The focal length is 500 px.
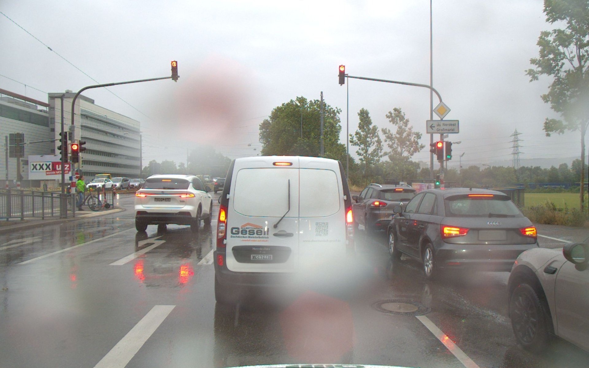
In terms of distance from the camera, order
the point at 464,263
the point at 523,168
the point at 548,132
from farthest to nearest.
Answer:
the point at 523,168 → the point at 548,132 → the point at 464,263

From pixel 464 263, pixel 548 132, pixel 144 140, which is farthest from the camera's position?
pixel 548 132

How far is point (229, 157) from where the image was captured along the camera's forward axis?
18.9 ft

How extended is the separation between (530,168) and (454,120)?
12.8 ft

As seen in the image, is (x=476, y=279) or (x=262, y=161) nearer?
(x=262, y=161)

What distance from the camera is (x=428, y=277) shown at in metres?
7.71

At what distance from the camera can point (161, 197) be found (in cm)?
1410

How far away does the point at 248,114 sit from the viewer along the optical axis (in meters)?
5.76

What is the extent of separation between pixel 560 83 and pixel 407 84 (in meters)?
7.29

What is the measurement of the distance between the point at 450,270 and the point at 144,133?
9.78 metres

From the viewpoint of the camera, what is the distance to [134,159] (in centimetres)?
1386

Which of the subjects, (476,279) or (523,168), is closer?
(476,279)

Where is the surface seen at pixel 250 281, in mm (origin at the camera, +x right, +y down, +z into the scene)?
(-559, 1094, 5641)

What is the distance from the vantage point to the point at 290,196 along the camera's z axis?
227 inches

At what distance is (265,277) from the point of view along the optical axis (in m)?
5.65

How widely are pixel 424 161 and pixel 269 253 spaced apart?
18775 mm

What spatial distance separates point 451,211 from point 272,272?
3.21 m

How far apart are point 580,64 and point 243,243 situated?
52.0 ft

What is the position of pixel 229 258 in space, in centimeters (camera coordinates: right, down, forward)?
(-82, 86, 574)

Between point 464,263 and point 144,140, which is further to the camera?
point 144,140

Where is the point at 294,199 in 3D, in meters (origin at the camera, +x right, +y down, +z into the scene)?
(-0.05, 0.20, 5.74)

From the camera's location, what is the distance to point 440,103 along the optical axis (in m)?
23.3

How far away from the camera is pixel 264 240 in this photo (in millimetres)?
5731
